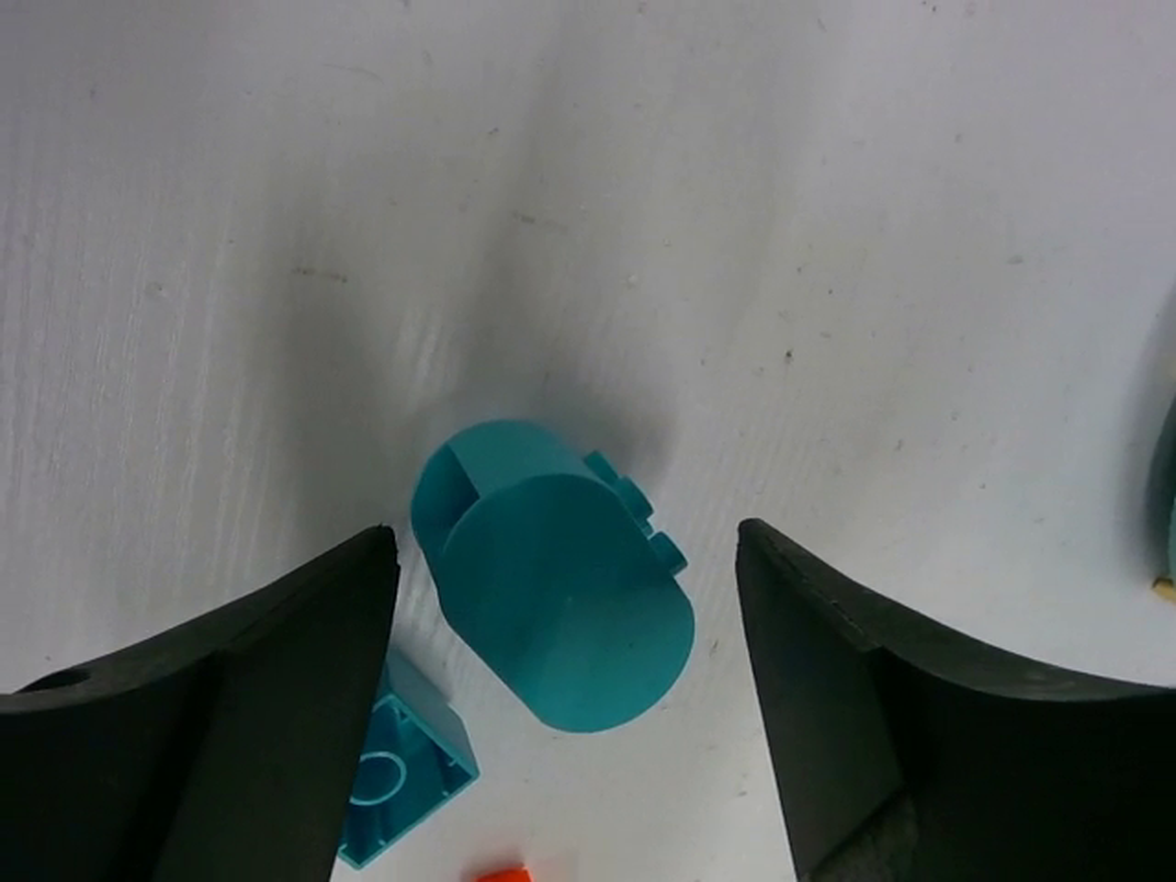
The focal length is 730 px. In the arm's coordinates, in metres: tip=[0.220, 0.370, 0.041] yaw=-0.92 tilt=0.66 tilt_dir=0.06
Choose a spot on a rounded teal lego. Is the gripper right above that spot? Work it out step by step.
Rounded teal lego: pixel (552, 598)
Where the gripper would land: (566, 539)
Offset right in the image ≈ -0.009 m
Offset up in the image ≈ -0.002 m
Image right, in the arm's axes = (cos(yaw), sin(yaw)) = (cos(-0.92), sin(-0.92)) = (0.606, -0.796)
Image up, in the arm's axes = (-sin(yaw), cos(yaw)) = (0.796, 0.606)
Move = offset right * image right + offset up * image up = -0.009 * (0.606, -0.796) + (-0.002) * (0.796, 0.606) = (-0.007, 0.006) m
New position = tip + move = (0.220, 0.370) + (-0.007, 0.006) = (0.213, 0.376) m
Distance to move = sqrt((-0.007)^2 + 0.006^2) = 0.009 m
Lined up (within 0.02 m)? 0.009 < 0.02, so yes
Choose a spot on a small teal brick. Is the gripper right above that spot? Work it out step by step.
Small teal brick: pixel (397, 781)
Where the gripper would land: (566, 539)
Offset right in the image ≈ -0.040 m
Offset up in the image ≈ -0.044 m
Image right, in the arm's axes = (cos(yaw), sin(yaw)) = (cos(-0.92), sin(-0.92)) = (0.606, -0.796)
Image up, in the arm's axes = (-sin(yaw), cos(yaw)) = (0.796, 0.606)
Move = offset right * image right + offset up * image up = -0.040 * (0.606, -0.796) + (-0.044) * (0.796, 0.606) = (-0.059, 0.005) m
New position = tip + move = (0.220, 0.370) + (-0.059, 0.005) = (0.161, 0.375) m
Distance to move = sqrt((-0.059)^2 + 0.005^2) = 0.059 m
Lined up (within 0.02 m)? 0.059 >= 0.02, so no
